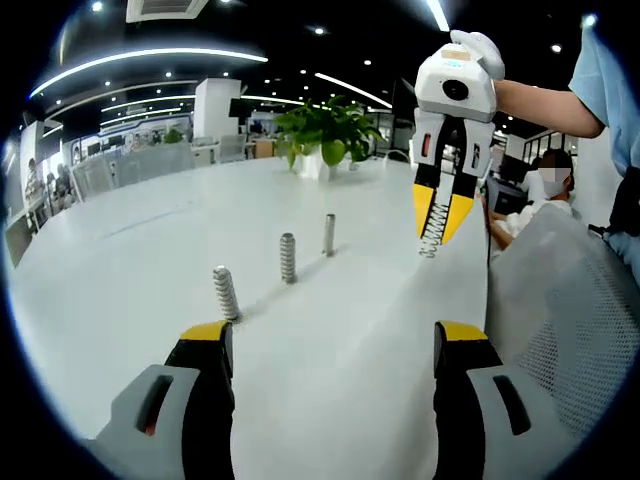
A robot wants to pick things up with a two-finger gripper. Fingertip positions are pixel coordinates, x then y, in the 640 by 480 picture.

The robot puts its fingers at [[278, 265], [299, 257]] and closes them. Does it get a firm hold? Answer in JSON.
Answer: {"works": true}

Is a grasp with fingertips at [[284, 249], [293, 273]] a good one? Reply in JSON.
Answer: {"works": true}

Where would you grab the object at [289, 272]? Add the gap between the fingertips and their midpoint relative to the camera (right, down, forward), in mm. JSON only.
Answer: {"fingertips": [[273, 266], [300, 254]], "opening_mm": 37, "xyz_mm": [-45, 29, 225]}

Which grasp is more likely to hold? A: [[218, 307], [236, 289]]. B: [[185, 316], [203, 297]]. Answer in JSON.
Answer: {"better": "A", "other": "misses"}

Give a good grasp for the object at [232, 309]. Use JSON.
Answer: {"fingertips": [[208, 294], [249, 299]]}

